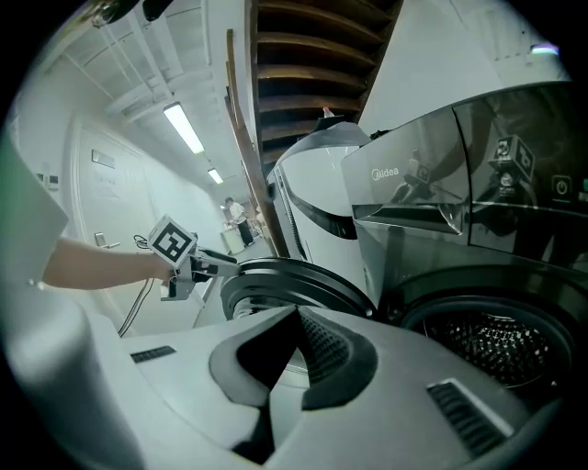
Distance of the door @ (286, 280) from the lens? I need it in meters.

0.258 meters

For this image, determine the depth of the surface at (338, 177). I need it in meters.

0.513 meters

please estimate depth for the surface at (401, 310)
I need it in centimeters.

21.4 centimeters

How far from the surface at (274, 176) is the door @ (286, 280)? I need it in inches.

27.9 inches

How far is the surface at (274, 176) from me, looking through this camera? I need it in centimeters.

79.5 centimeters

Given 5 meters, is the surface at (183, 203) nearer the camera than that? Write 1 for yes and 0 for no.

1

